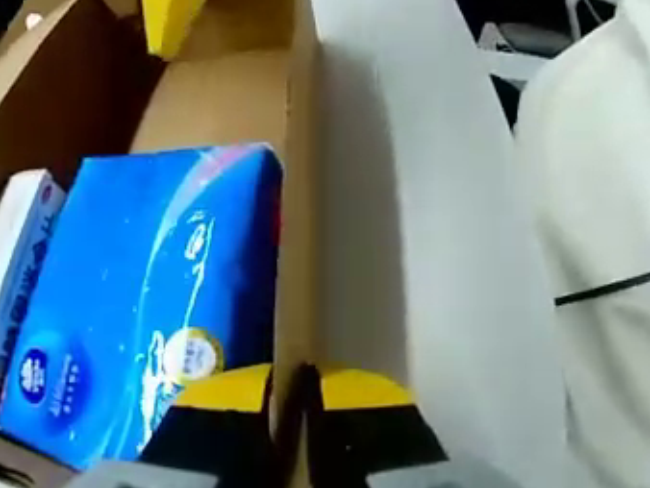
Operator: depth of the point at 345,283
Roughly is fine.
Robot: Estimated at 0.19 metres.
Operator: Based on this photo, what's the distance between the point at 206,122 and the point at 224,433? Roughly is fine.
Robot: About 0.22 metres apart.
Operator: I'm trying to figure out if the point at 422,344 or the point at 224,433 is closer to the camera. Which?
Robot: The closer one is the point at 224,433.
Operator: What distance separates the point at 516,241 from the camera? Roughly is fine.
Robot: Around 0.19 metres.
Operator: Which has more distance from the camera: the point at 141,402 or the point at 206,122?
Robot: The point at 206,122 is deeper.
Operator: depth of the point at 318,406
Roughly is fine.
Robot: 0.09 metres from the camera.
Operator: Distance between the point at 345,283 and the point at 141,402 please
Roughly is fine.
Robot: Roughly 0.11 metres.
